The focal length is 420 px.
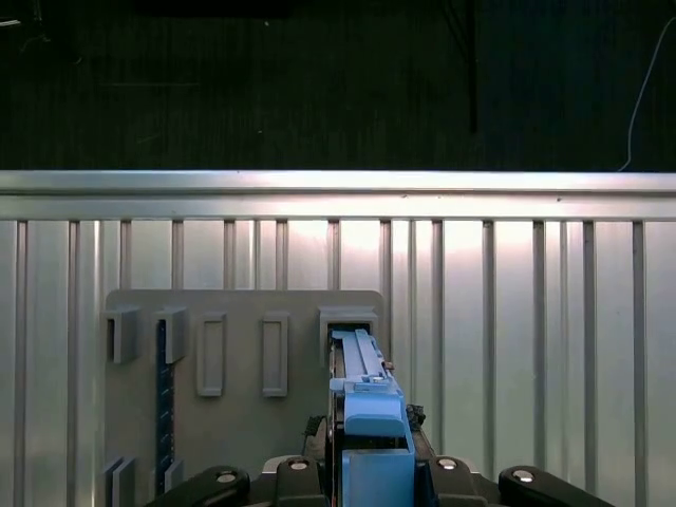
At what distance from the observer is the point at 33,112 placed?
1123mm

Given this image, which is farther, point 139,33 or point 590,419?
point 139,33

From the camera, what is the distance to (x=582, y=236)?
324mm

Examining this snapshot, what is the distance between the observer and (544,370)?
0.322 m

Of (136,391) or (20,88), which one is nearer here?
(136,391)

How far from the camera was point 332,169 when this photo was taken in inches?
44.83

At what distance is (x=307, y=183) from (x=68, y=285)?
19.7 centimetres

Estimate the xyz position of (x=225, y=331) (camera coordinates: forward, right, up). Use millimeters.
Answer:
(305, -81, -52)

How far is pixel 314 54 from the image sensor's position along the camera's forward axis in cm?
114.2

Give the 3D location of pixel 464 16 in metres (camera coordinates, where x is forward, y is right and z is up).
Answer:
(1.084, 0.334, 0.635)

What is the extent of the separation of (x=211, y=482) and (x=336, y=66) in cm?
119.1

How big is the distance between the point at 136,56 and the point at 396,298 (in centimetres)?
116.3

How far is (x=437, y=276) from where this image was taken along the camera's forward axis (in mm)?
322

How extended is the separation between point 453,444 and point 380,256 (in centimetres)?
15.5

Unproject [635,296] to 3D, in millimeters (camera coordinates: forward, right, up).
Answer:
(324, 234, -29)

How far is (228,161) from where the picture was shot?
113.5cm

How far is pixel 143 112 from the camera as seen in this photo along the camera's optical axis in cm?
113.2

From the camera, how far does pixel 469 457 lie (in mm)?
320

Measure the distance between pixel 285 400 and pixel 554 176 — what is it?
0.266 meters

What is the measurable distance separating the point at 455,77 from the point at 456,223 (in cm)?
97.5

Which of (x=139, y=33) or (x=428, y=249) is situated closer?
(x=428, y=249)
